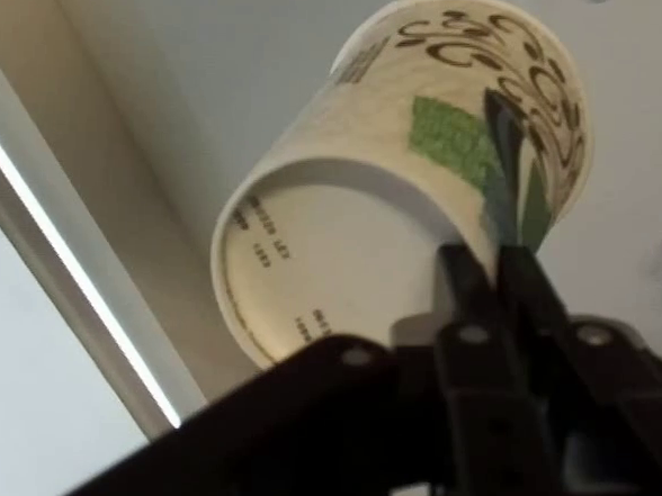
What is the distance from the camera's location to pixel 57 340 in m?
0.969

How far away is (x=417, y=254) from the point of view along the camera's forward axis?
0.558 ft

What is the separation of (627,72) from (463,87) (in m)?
0.489

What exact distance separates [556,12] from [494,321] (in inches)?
21.21

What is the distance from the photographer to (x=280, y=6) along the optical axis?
72.5 cm

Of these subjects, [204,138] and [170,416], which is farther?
[170,416]

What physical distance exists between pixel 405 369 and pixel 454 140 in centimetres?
6.4

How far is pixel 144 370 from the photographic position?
105.6 centimetres

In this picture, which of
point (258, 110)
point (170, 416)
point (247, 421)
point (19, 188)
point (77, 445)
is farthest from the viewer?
point (170, 416)

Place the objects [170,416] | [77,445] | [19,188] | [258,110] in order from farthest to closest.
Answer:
[170,416] > [77,445] > [19,188] > [258,110]

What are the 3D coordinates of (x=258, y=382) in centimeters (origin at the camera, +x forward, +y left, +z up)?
(11.6, 1.0, -1.9)

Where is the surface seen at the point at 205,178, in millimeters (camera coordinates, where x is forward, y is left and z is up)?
(926, 141, 79)

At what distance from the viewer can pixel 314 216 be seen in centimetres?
17.5

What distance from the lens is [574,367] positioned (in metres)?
0.121

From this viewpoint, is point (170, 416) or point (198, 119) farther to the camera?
point (170, 416)

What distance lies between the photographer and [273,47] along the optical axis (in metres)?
0.760

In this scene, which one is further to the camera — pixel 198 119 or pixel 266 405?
pixel 198 119

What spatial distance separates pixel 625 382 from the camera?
11.5cm

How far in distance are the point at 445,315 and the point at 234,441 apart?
57 mm

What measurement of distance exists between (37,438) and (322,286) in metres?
0.877

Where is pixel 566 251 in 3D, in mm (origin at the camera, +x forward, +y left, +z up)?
(770, -219, -3)

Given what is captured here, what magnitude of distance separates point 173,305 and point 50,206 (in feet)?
0.616

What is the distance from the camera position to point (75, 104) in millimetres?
864
